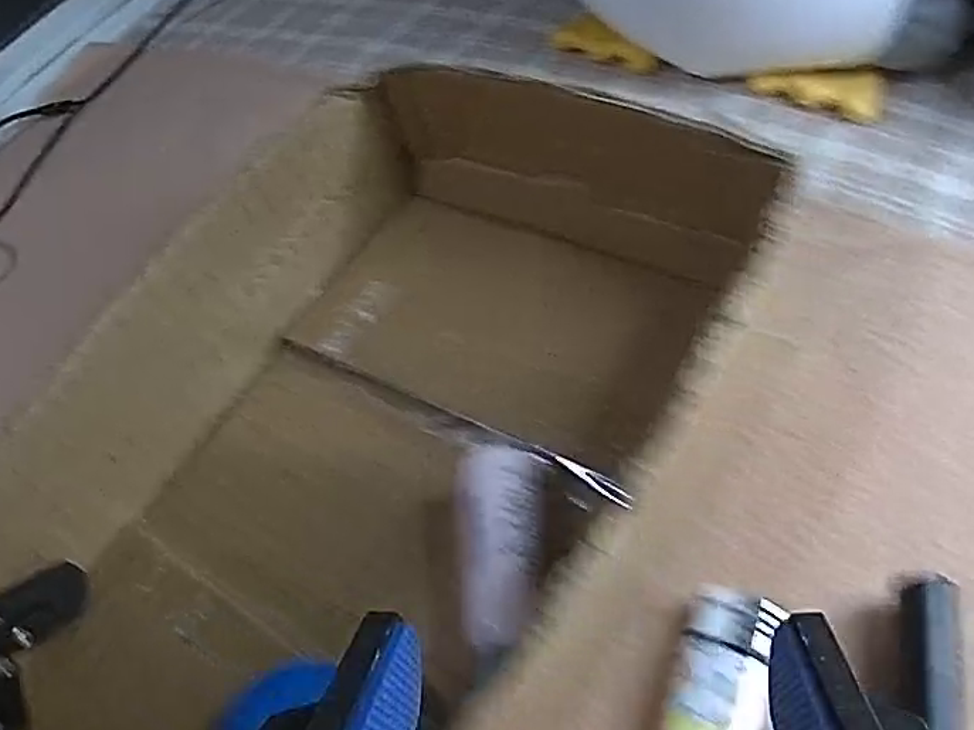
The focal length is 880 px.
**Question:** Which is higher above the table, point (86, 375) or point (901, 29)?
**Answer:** Point (86, 375).

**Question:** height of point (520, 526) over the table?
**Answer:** 2.3 centimeters.

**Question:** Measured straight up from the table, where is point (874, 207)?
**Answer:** 0.0 centimeters.

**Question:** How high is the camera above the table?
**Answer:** 21.7 centimeters.

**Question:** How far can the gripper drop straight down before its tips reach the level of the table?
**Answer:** 9.1 centimeters.

